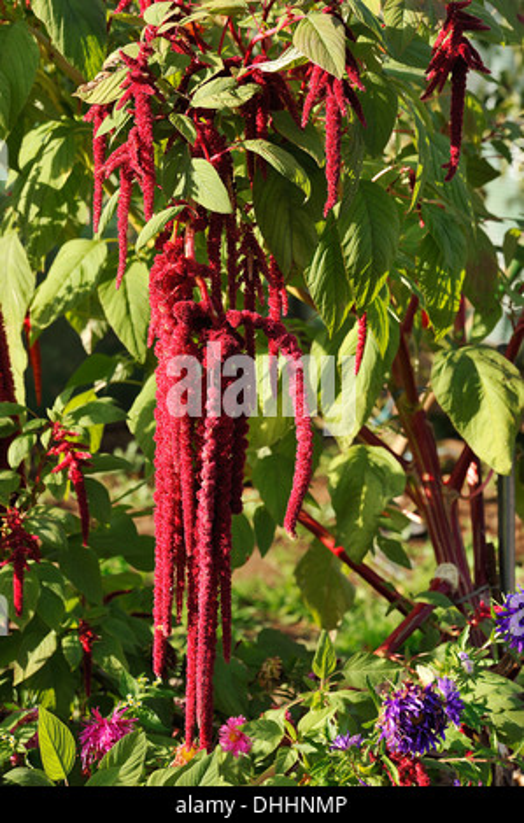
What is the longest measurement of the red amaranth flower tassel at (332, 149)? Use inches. 4.4 in
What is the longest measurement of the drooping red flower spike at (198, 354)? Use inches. 25.9 in
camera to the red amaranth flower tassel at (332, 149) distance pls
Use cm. 133.7 cm
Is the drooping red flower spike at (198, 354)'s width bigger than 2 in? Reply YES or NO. YES
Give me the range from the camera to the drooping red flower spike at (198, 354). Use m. 1.370 m
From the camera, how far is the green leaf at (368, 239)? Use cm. 154.3 cm
